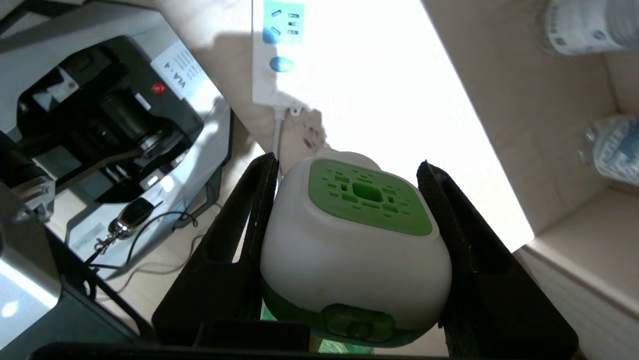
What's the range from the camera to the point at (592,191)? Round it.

38 centimetres.

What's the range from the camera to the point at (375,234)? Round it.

8 centimetres.

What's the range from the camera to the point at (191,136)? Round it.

81 centimetres.

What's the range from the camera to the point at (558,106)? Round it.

35 centimetres.

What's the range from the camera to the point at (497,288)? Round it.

7 centimetres.

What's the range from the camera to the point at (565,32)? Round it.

28 centimetres.

